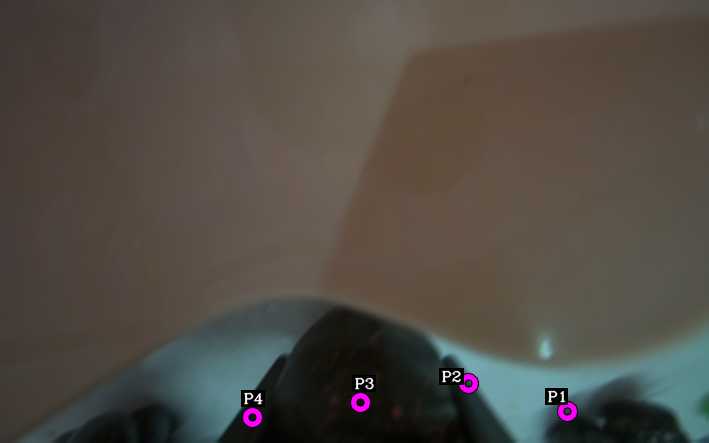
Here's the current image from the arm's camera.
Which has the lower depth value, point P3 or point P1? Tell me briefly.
point P3

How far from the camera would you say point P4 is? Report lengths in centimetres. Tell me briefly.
6.8 centimeters from the camera.

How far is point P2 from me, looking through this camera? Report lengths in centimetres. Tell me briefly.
Point P2 sits about 7.9 centimeters away.

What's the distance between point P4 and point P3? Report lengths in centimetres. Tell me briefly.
I'd say 2.9 centimeters.

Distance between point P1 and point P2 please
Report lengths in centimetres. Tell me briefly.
The distance is about 10.6 centimeters.

